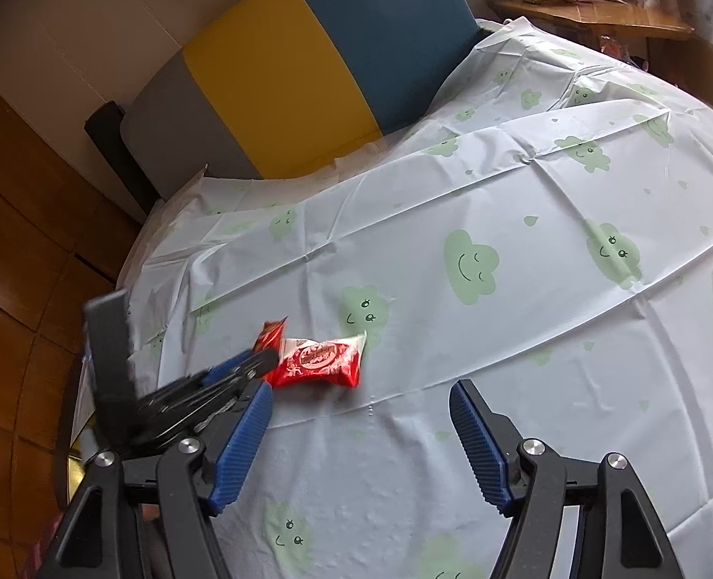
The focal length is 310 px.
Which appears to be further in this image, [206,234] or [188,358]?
[206,234]

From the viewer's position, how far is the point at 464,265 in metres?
0.238

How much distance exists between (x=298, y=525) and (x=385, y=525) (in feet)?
0.231

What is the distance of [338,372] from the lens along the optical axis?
8.81 inches

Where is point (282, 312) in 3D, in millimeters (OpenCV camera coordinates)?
(-72, 22, 301)

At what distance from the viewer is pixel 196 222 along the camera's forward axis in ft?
1.931

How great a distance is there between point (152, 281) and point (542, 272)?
1.980 feet

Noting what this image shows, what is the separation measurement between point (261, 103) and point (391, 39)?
0.382m

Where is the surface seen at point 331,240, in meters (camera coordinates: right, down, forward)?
(-0.026, -0.051, 0.322)

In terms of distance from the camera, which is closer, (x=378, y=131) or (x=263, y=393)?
(x=263, y=393)

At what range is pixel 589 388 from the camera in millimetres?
150

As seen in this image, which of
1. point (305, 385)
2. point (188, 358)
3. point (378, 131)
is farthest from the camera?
point (378, 131)

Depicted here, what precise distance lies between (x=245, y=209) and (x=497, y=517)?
2.331 ft

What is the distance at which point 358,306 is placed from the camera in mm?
265

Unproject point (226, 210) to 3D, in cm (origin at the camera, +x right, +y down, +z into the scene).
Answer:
(-30.1, -18.5, 66.3)

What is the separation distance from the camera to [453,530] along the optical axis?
0.465ft

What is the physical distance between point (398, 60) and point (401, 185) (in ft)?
1.860

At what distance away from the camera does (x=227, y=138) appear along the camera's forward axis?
0.778 m

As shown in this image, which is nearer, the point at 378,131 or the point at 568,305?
the point at 568,305

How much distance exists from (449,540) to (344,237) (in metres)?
0.280

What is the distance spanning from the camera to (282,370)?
24.9 centimetres

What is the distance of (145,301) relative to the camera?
484 millimetres

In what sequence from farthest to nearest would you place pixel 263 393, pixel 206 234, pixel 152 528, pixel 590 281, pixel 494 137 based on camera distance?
pixel 206 234
pixel 494 137
pixel 590 281
pixel 152 528
pixel 263 393
